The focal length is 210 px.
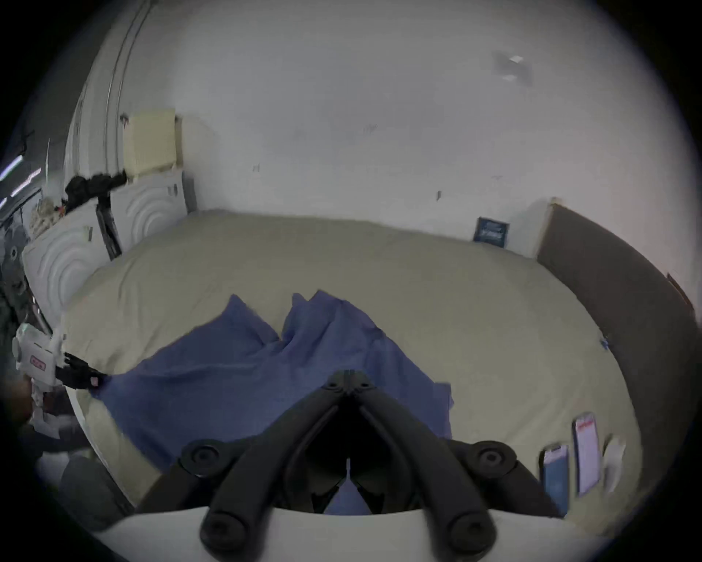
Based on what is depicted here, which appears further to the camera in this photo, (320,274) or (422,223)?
(422,223)

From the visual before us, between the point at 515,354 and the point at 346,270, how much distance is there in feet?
1.50

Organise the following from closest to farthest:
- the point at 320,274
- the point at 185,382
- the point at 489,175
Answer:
the point at 185,382, the point at 320,274, the point at 489,175

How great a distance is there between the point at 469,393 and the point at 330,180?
99.3cm

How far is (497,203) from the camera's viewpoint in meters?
0.79

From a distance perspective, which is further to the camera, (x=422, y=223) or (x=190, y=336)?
(x=422, y=223)

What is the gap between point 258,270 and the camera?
0.53 meters

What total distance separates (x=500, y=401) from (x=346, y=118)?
1.10 meters

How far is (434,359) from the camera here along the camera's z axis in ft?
1.07

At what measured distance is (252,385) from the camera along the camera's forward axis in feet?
0.86

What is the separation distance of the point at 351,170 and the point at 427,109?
1.525 ft

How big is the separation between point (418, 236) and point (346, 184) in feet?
1.39

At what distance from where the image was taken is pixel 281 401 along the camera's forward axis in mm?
247

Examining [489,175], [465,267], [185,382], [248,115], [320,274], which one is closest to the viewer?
[185,382]

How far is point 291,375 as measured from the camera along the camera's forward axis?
0.924ft

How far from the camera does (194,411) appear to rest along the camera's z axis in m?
0.21

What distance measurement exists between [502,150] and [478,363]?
940mm

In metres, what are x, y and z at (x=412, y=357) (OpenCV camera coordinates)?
(0.105, 0.129, 0.330)

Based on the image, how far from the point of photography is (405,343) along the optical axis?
14.05 inches

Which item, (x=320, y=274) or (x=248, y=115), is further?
(x=248, y=115)

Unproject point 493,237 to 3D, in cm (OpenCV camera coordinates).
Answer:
(71.2, -21.9, 86.6)

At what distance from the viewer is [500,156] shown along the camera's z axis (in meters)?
0.67

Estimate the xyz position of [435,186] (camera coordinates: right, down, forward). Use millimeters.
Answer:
(385, -436, 837)
